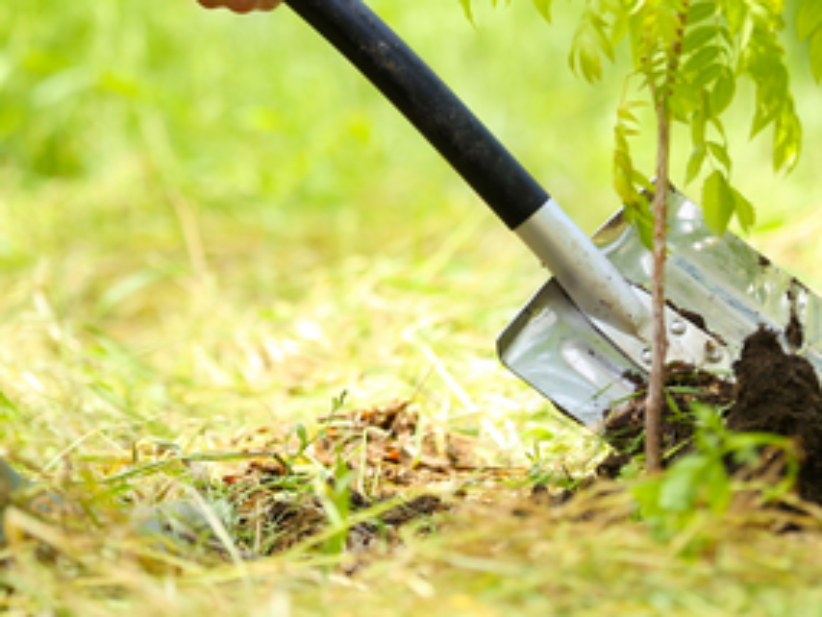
Give me the depth of the surface at (676, 517).
1: 14.3 inches
2: 35.0 inches
3: 22.3 inches
4: 54.7 inches
Answer: 2: 35.0 inches
Can you tell how far the tree stem located at (659, 301) is from the camera?
1: 41.0 inches
2: 20.9 inches
Answer: 1: 41.0 inches
Of the two, the surface at (650, 18) and the surface at (266, 529), which is closest to the camera?
1: the surface at (266, 529)
2: the surface at (650, 18)
Answer: 2: the surface at (650, 18)
Compute the depth of the surface at (716, 286) in camera coordinates.
1: 49.3 inches
2: 165.3 inches
3: 90.3 inches
4: 26.9 inches
Answer: 1: 49.3 inches
